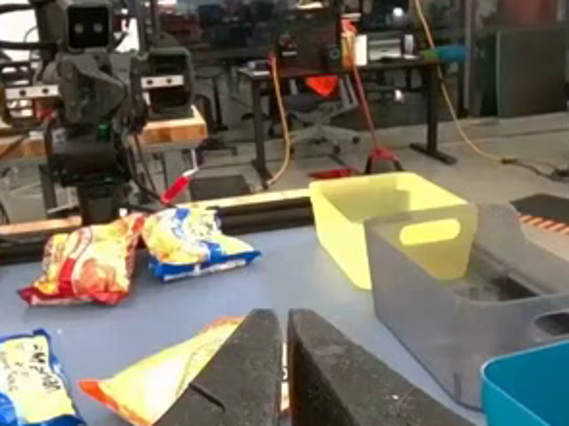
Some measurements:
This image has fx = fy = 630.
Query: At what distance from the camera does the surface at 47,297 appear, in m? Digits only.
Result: 0.592
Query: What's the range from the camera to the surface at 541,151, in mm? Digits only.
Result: 4083
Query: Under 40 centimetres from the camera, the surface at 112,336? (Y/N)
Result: N
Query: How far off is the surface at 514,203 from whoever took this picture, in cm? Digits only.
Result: 330.5
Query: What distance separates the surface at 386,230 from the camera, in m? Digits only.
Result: 0.553
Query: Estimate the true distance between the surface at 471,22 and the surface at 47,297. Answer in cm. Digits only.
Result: 444.2
